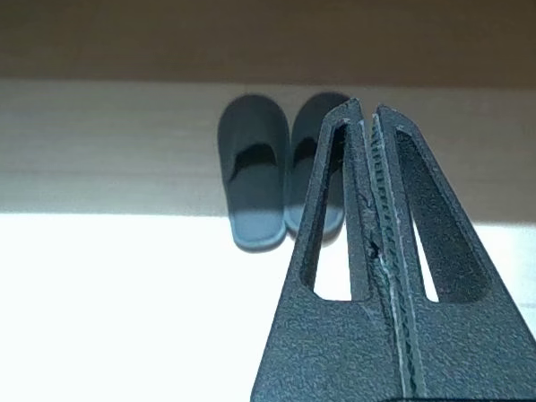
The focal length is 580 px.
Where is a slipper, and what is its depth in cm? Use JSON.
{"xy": [251, 126], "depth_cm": 86.1}
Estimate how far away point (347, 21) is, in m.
1.09
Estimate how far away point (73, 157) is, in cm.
89.6
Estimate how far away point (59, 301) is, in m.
0.76
